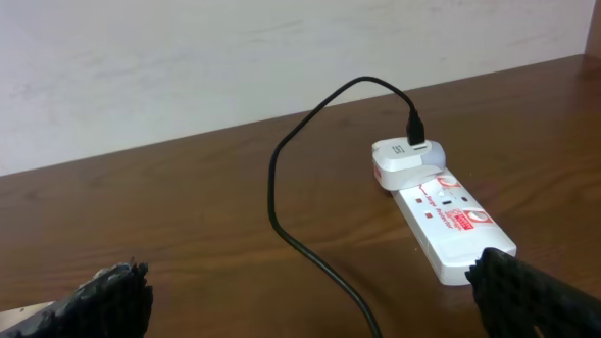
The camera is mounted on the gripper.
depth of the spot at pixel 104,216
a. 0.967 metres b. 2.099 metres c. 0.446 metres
c
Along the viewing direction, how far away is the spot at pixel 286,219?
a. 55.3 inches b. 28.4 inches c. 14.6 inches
c
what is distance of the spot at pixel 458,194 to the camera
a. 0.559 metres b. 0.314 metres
b
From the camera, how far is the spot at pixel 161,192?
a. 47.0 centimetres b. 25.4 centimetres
a
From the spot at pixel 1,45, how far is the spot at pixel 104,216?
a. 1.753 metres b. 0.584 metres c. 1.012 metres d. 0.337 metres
d
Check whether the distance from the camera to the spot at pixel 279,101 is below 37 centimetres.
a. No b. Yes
a
